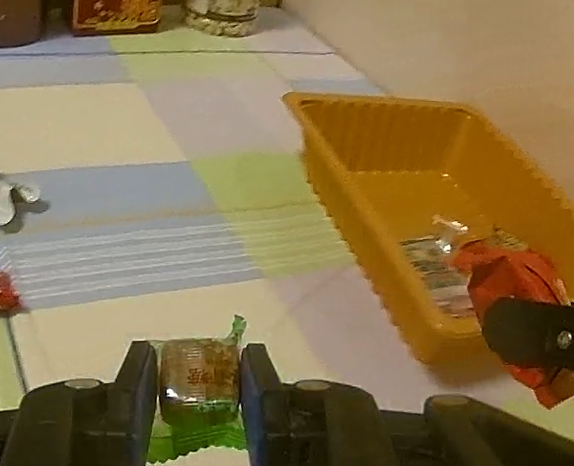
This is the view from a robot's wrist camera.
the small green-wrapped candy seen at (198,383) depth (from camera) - 5.6 in
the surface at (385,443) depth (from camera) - 3.4 in
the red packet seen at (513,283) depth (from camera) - 7.9 in
